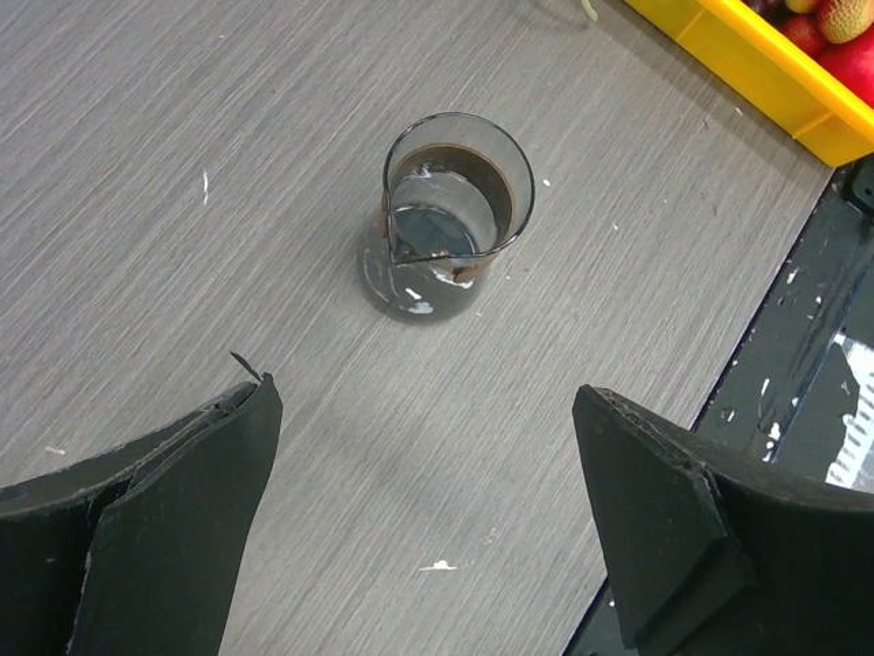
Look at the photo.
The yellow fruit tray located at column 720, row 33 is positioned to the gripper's right.
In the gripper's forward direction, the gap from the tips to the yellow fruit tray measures 0.342 m.
